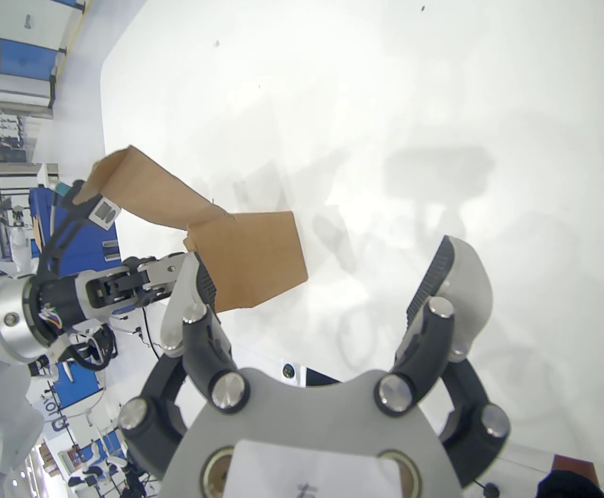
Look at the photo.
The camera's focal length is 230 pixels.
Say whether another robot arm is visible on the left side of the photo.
Yes, another robot arm is visible on the left.

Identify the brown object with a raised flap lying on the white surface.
It is a cardboard box.

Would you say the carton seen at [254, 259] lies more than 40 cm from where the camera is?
No

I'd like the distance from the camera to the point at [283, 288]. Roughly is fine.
Its depth is about 22 cm.

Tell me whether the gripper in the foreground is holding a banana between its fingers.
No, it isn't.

